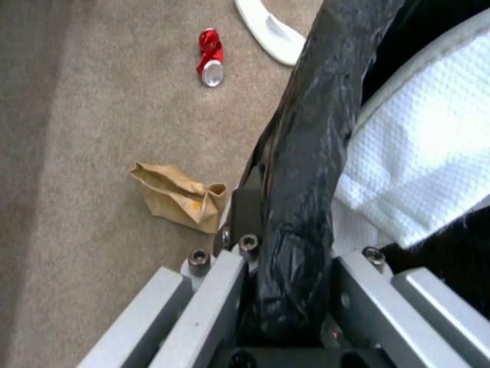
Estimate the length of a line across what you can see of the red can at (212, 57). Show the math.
Physical size: about 5.3 cm
Edges: (202, 57), (223, 57)
Apparent size = 223 - 202 = 21 px
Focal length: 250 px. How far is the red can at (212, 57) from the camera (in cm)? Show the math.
Distance from the camera = focal length * physical size / apparent size = 250 * 5.3 / 21 = 63.1 cm
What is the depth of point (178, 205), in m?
0.451
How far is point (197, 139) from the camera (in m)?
0.560
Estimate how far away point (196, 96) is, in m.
0.603
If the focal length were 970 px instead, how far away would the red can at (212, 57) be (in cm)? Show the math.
Distance from the camera = focal length * physical size / apparent size = 970 * 5.3 / 21 = 244.8 cm
